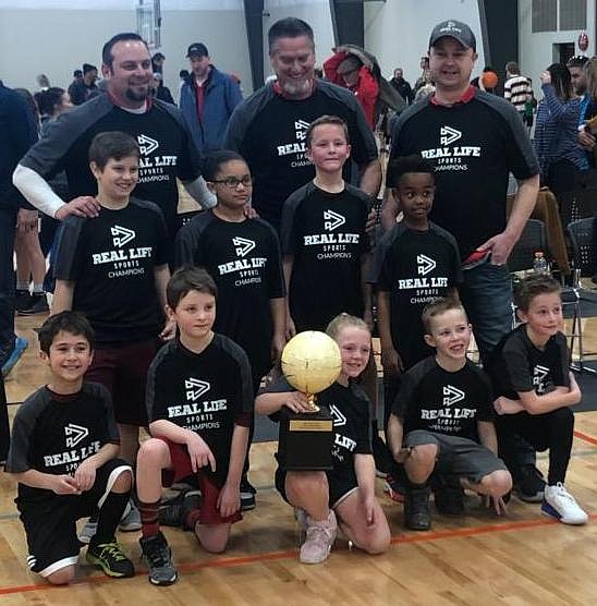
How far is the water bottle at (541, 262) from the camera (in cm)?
692.6
